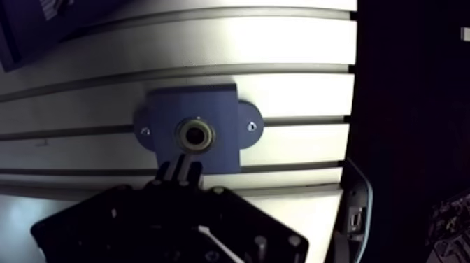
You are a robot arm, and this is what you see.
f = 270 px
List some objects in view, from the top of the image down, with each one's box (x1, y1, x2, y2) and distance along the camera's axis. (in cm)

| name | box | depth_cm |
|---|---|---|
| blue mounting block | [134, 84, 264, 174] | 22.0 |
| black electronic device | [325, 157, 373, 263] | 30.4 |

